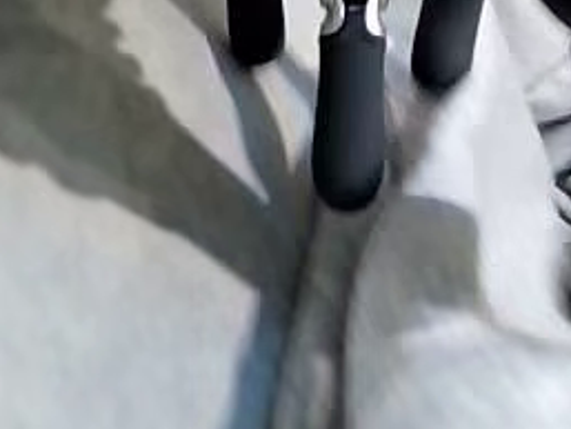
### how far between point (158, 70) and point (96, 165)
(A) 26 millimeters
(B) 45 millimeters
A

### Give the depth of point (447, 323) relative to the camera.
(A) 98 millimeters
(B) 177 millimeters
A

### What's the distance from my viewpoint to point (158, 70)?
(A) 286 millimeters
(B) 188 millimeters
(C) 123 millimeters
C

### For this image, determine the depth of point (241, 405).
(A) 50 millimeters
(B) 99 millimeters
B

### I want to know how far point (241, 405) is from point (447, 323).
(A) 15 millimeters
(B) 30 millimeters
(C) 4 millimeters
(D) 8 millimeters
B

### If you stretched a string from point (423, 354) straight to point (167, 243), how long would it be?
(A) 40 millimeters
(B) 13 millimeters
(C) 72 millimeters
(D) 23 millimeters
A

